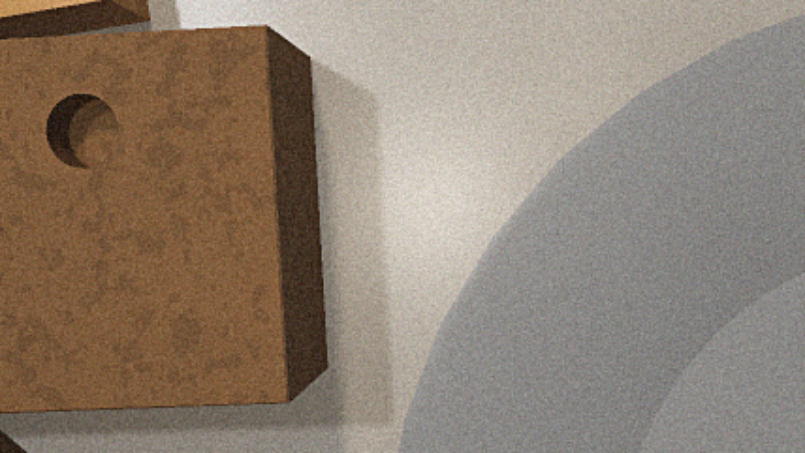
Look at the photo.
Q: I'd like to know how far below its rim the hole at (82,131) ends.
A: 0.008 m
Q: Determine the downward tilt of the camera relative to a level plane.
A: 82 degrees
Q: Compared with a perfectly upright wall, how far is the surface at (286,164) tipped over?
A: 0 degrees
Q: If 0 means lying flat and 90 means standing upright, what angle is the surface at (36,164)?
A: 0 degrees
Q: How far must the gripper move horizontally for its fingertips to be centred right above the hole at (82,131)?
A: 0.107 m
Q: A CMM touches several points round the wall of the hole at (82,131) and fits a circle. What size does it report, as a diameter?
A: 0.015 m
